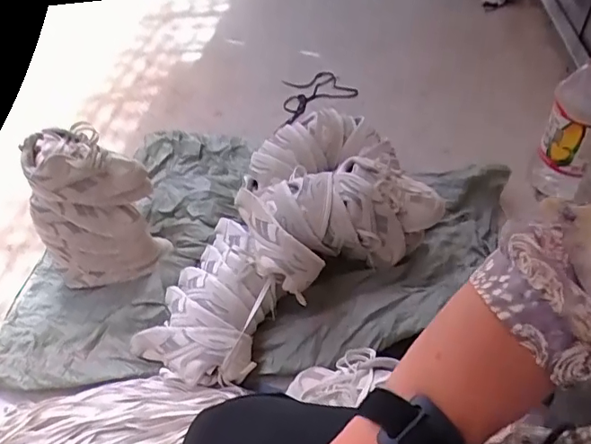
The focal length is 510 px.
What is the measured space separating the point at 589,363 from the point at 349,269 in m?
0.840

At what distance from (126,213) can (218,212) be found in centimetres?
22.1

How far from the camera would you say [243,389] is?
0.861 m

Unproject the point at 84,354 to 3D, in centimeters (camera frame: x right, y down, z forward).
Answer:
(-38.7, 24.4, 94.3)

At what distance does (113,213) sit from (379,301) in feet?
1.850

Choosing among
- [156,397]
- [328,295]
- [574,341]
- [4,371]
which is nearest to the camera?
[574,341]

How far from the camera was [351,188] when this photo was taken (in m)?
0.951

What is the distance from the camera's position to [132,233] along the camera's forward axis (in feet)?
3.568

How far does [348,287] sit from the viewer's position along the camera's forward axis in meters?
1.076

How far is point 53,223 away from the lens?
1.009 meters

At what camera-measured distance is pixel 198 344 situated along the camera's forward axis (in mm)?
835

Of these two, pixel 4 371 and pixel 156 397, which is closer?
pixel 156 397

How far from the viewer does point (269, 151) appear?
1148 mm

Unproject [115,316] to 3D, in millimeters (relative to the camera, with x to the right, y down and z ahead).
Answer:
(-354, 186, 1006)

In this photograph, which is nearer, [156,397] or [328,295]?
[156,397]

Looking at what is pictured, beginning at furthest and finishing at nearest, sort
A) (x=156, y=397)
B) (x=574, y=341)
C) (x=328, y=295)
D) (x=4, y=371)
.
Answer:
(x=328, y=295) > (x=4, y=371) > (x=156, y=397) > (x=574, y=341)

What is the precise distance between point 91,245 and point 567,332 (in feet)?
3.147

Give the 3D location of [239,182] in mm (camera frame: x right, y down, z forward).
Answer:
(-146, -104, 1334)

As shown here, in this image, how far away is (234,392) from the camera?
843mm

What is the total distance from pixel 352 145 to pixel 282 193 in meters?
0.345

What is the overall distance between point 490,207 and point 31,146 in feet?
3.330

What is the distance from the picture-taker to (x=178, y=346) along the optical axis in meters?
0.852

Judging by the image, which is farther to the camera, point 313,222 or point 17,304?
point 17,304
